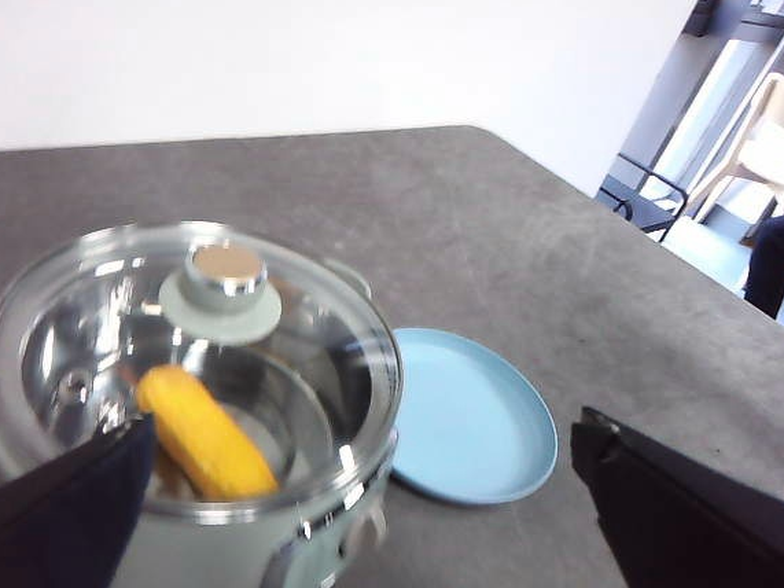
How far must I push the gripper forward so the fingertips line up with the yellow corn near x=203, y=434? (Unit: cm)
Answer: Roughly 22.6 centimeters.
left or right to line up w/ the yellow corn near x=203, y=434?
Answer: Left, as far as I can tell.
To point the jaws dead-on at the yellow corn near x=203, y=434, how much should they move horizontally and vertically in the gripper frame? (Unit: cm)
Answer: It's 10.1 centimeters to the left and 13.8 centimeters down.
